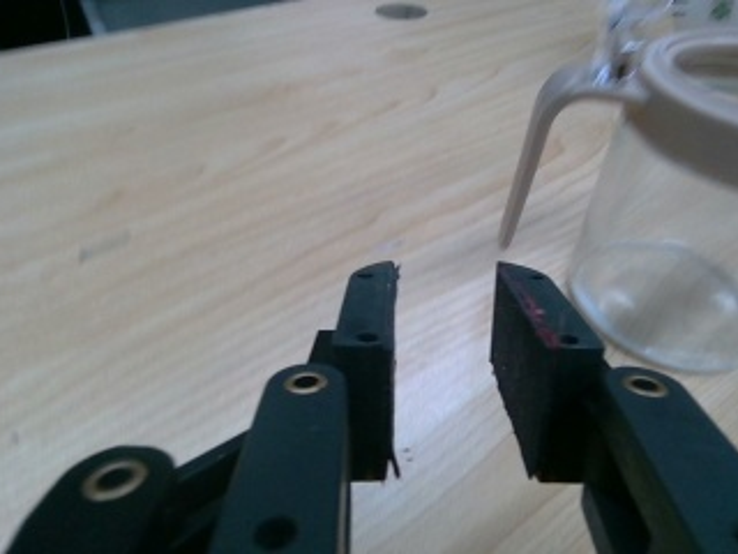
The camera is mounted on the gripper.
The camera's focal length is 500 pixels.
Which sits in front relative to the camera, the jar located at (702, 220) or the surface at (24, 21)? The jar located at (702, 220).
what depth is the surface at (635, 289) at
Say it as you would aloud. Seventeen centimetres.
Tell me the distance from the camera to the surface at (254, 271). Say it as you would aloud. Twenty-two centimetres.
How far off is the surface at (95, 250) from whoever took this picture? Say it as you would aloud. Twenty-three centimetres.
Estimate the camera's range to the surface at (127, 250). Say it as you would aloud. Twenty-three centimetres.
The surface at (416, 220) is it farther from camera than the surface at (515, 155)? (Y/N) N.
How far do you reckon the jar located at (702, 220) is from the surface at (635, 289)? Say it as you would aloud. Three centimetres.
